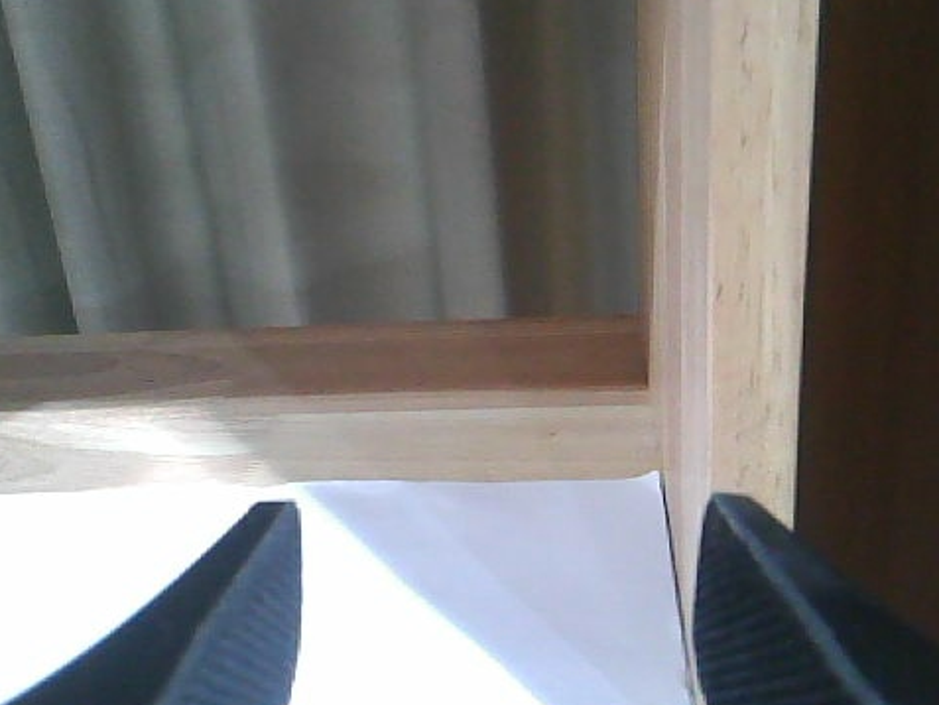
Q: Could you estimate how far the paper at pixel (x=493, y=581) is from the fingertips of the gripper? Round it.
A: Measured from the fingertips, the paper at pixel (x=493, y=581) is 22 cm away.
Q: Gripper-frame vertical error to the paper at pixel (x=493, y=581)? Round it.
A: For the arm to point straight at the paper at pixel (x=493, y=581), its up/down shift in the gripper frame is 13 cm down.
